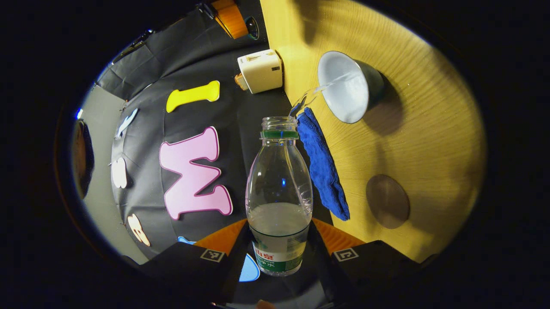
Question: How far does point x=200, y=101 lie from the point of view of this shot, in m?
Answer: About 0.491 meters.

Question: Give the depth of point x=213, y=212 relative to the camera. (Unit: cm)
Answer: It's about 39.3 centimeters away.

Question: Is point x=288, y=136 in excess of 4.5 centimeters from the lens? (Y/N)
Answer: Y

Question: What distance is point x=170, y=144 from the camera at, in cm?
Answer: The camera is 45.5 centimeters from point x=170, y=144.

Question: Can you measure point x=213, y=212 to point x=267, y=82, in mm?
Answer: It's about 573 millimeters.

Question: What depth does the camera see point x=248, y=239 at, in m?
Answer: Around 0.108 meters.

